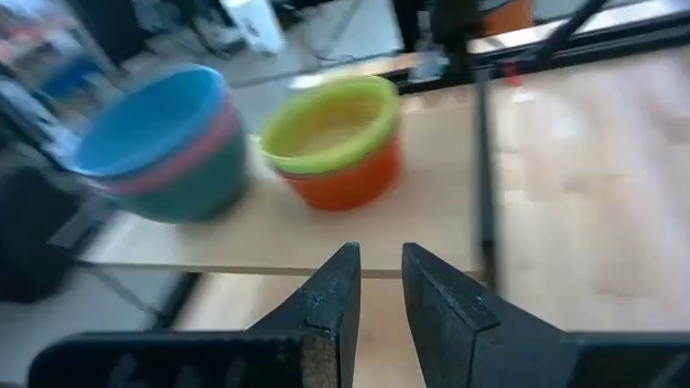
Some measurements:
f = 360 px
1. Estimate the camera's range to the point at (593, 310). Measure in millimetres.
317
2. Estimate the camera's range to the point at (17, 47). Measure in millimetres.
3778
3. Estimate the camera's range to the point at (373, 241). Measure in millimetres.
266
4. Estimate the camera's range to the point at (144, 135). Measure in millimetres.
368
5. Estimate the camera's range to the point at (108, 179). Measure in millimetres.
284
6. Estimate the camera's range to the point at (438, 229). Measure in millimetres.
254
